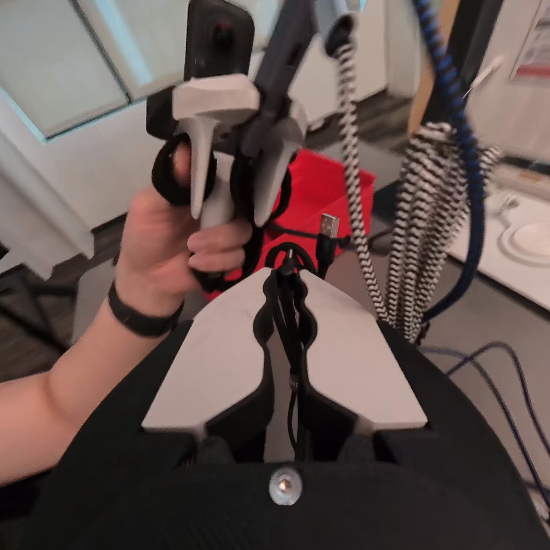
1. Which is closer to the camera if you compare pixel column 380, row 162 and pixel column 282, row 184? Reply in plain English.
The nearer to the camera, of pixel column 380, row 162 and pixel column 282, row 184, is pixel column 282, row 184.
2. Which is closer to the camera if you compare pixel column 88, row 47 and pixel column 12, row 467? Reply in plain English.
The nearer to the camera, of pixel column 88, row 47 and pixel column 12, row 467, is pixel column 12, row 467.
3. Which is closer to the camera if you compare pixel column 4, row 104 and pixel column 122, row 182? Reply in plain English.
The nearer to the camera, of pixel column 4, row 104 and pixel column 122, row 182, is pixel column 4, row 104.
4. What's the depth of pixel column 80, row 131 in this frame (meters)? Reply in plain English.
Pixel column 80, row 131 has a depth from the camera of 2.32m.
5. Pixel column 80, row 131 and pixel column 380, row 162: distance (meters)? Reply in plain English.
The direct distance between pixel column 80, row 131 and pixel column 380, row 162 works out to 2.54m.
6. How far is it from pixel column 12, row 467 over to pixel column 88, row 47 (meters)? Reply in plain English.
Pixel column 12, row 467 and pixel column 88, row 47 are 2.79m apart.
